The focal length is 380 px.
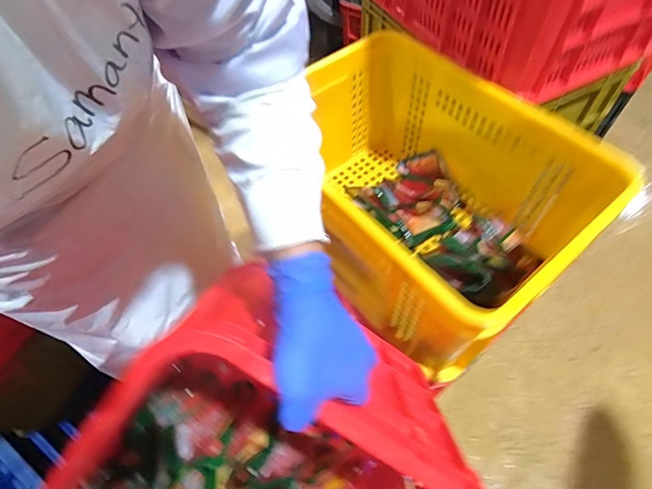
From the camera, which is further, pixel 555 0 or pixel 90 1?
pixel 555 0

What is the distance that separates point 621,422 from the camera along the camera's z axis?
1016mm

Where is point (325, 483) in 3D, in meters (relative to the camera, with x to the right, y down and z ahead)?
(0.000, 0.352, 0.533)

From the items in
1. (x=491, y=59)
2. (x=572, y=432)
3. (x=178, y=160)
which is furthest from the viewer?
(x=572, y=432)

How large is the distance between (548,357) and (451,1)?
974 millimetres

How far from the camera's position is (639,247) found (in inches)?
54.64

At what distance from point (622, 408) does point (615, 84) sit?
88.8 centimetres

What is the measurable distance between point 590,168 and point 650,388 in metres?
0.941

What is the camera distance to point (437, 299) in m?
0.431

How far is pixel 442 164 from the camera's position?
772 mm

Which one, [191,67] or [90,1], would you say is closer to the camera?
[90,1]

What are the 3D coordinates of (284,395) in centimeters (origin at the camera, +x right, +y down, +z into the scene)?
(-2.8, 10.4, 25.5)

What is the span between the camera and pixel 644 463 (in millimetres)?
961

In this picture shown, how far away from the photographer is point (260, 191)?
0.931 feet

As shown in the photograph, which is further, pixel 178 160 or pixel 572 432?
pixel 572 432

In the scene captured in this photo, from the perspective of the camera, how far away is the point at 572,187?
588mm

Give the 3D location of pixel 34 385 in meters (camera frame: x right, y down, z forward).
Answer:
(-0.638, 0.312, 0.838)

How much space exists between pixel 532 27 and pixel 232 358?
608 millimetres

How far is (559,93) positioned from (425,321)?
1.500 ft

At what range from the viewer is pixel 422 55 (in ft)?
2.352

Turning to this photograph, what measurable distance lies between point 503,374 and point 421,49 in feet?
2.958

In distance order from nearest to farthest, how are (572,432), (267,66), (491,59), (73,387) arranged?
(267,66) < (491,59) < (73,387) < (572,432)

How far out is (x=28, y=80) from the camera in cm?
17.5
